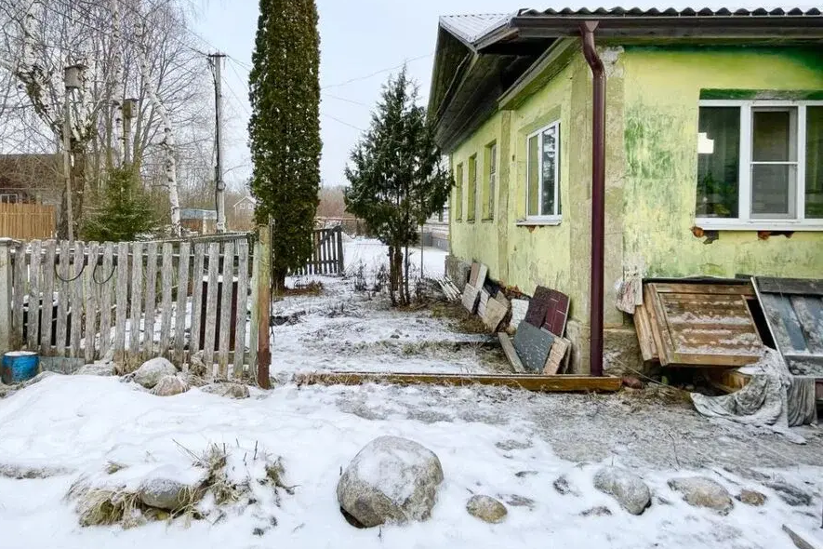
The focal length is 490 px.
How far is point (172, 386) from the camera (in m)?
3.947
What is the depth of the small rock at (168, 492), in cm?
250.4
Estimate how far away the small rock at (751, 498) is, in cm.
263.9
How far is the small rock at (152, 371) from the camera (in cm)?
413.1
